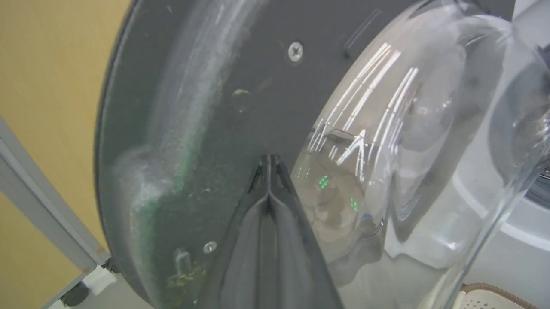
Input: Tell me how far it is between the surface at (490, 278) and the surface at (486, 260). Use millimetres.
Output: 35 millimetres.
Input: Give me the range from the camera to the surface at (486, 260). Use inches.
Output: 17 inches.
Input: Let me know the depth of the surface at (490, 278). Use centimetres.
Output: 41 centimetres.
